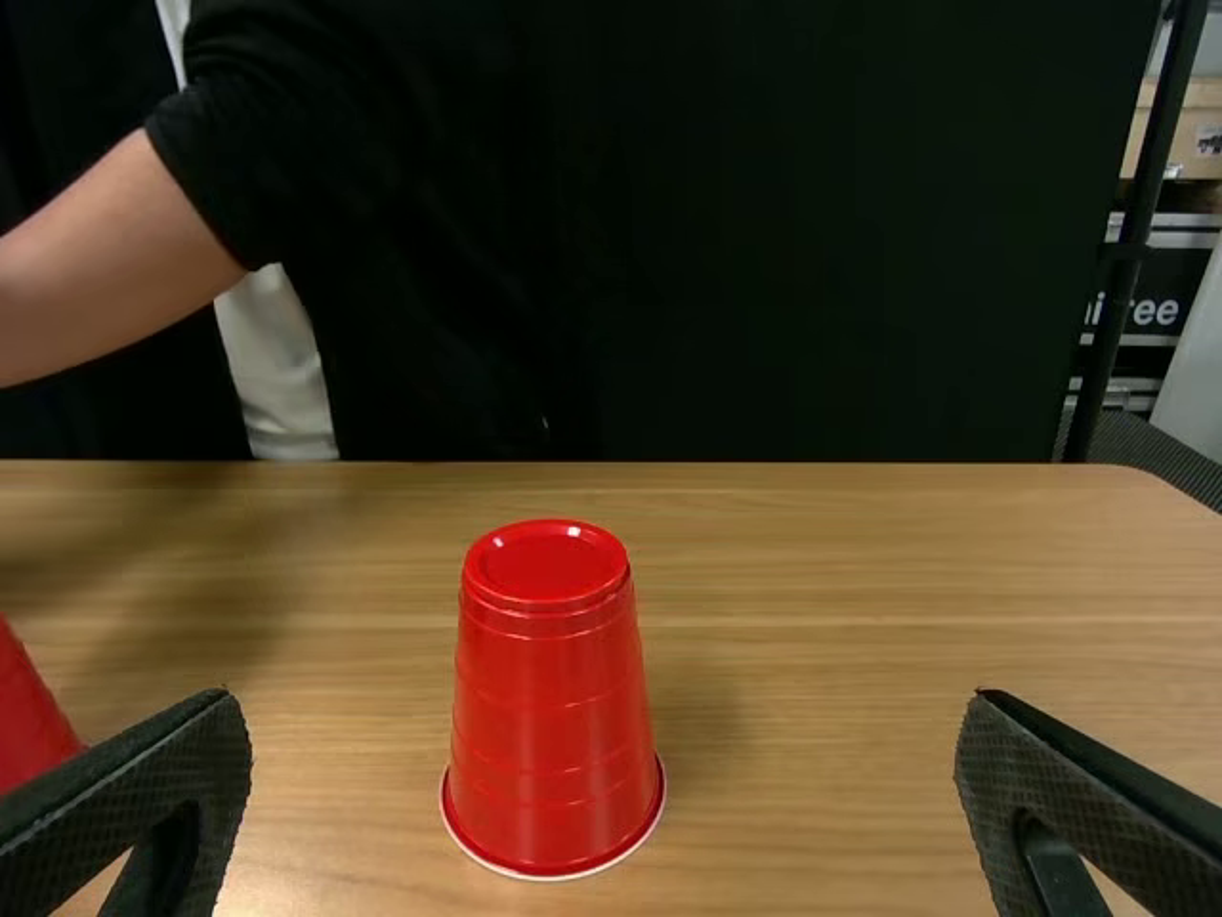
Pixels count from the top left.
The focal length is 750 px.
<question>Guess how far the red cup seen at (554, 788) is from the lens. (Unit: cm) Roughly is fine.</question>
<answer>27 centimeters</answer>
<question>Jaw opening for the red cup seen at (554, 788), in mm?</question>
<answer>73 millimeters</answer>
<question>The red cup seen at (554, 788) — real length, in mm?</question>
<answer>138 millimeters</answer>
